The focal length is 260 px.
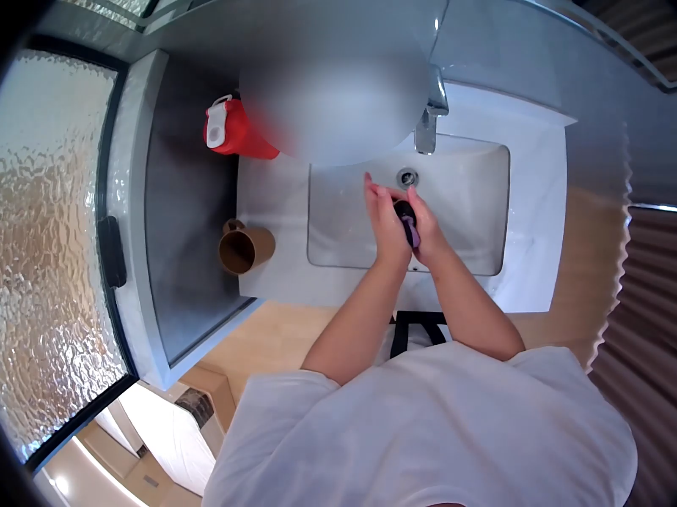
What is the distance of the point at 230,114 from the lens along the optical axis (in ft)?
1.135

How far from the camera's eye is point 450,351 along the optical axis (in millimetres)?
352

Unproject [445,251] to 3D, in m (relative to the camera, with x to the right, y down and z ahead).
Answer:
(0.161, -0.003, 0.373)

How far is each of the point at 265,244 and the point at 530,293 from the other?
2.094 ft

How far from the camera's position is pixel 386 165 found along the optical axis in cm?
63.6

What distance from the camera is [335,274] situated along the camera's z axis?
0.588 metres

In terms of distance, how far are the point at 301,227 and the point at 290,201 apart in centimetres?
6.2

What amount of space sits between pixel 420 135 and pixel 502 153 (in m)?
0.245

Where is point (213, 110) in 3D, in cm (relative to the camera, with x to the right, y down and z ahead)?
(-20.5, -22.5, 33.5)

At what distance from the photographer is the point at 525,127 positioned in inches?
16.62

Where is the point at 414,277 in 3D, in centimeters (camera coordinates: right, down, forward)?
(16.5, 5.2, 55.0)

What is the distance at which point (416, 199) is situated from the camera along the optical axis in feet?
1.165

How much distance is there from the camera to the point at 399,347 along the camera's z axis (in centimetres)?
44.7

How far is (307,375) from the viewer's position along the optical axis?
1.158 ft

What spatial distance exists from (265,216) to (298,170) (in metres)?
0.127

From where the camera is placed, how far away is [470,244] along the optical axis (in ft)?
1.865
